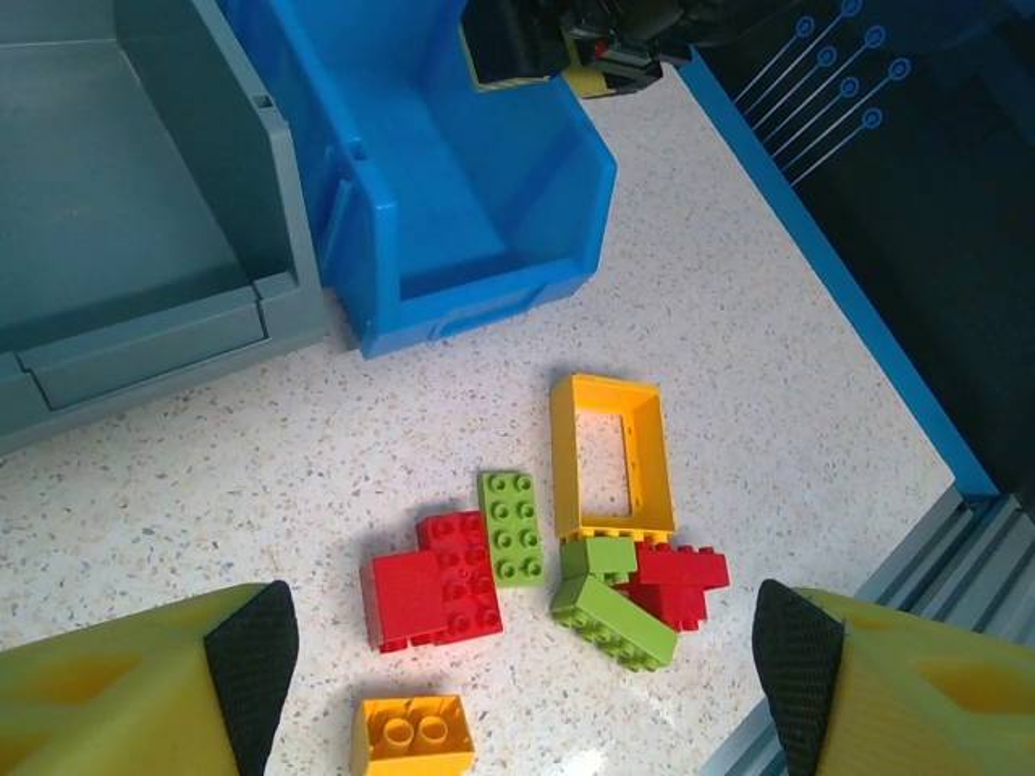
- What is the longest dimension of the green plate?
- 2.6 inches.
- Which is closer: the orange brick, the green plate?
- The orange brick.
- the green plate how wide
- 1.2 inches.
